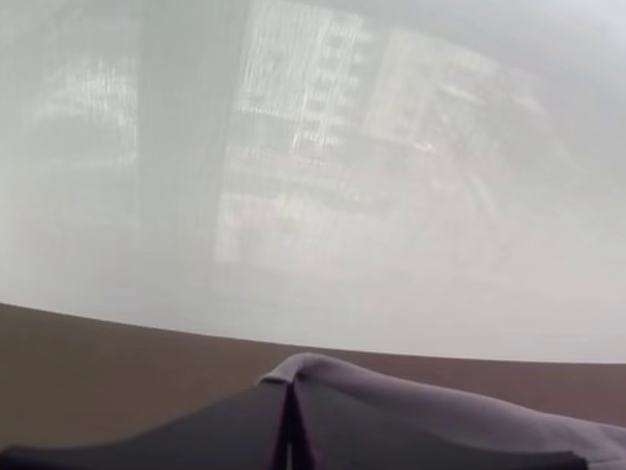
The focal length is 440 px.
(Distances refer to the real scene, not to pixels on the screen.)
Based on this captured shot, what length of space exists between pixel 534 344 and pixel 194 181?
479 mm

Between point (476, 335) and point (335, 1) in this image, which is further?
point (476, 335)

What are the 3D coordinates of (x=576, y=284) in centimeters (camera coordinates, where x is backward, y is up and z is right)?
(-47.9, -5.6, 33.6)

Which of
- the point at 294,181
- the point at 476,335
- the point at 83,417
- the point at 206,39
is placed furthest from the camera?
the point at 476,335

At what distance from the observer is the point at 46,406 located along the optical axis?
168 mm

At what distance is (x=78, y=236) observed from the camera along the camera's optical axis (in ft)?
1.236

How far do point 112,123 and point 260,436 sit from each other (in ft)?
1.092

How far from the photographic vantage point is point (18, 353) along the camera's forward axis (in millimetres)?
182

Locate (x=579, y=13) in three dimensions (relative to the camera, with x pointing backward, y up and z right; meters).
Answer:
(-0.322, 0.219, 0.258)

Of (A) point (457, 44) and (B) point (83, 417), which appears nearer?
(B) point (83, 417)

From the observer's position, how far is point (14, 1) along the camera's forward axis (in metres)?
0.256

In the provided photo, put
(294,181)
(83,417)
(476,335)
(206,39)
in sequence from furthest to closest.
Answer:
(476,335)
(294,181)
(206,39)
(83,417)

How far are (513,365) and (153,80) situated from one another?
1.108 feet

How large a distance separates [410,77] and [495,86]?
0.082 m

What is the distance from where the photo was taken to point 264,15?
0.310 m

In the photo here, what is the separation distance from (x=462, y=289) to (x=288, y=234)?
0.687 ft

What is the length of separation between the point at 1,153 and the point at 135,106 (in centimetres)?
13.8

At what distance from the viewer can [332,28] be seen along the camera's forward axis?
32.2cm

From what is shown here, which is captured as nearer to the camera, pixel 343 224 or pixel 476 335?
pixel 343 224

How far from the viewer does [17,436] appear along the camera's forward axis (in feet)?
0.500

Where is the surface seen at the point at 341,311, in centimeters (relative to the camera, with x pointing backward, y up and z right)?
(-47.2, -8.3, 3.1)

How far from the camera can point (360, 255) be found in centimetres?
43.0

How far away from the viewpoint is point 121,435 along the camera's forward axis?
171mm
